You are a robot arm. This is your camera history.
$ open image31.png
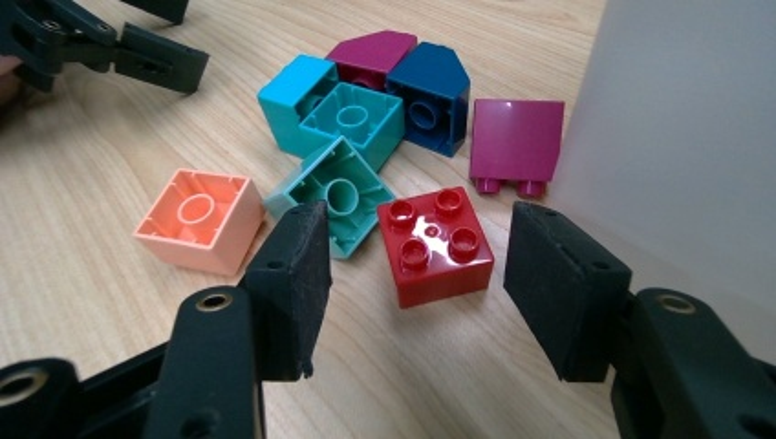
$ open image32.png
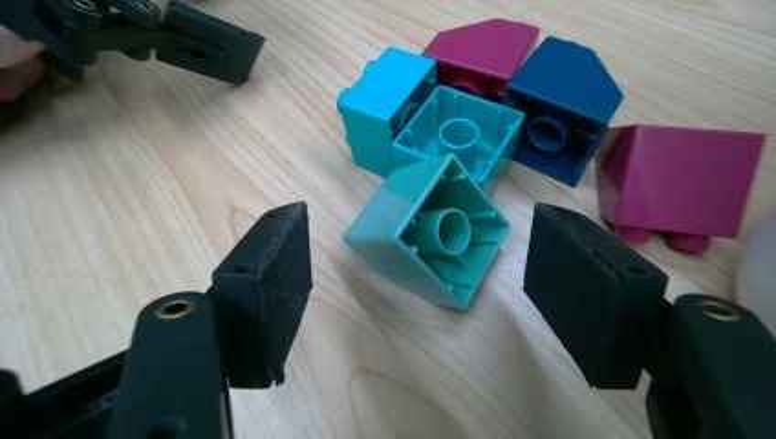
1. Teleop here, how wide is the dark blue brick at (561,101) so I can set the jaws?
0.031 m
